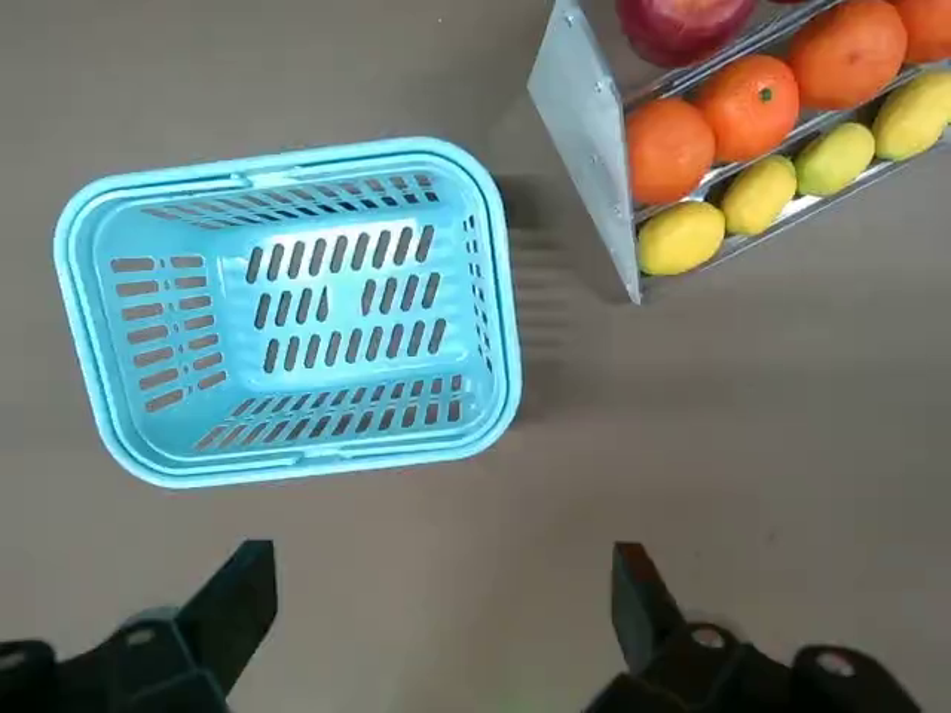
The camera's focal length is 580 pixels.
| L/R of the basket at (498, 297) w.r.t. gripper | right |
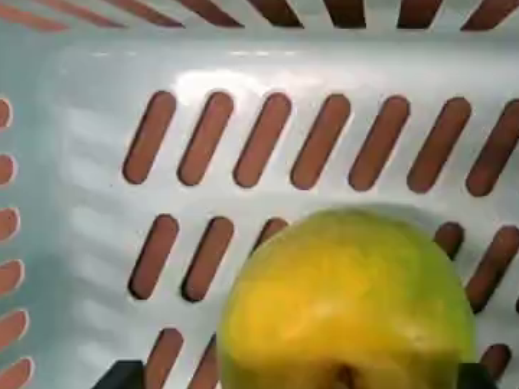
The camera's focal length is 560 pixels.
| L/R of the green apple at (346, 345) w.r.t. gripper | right |
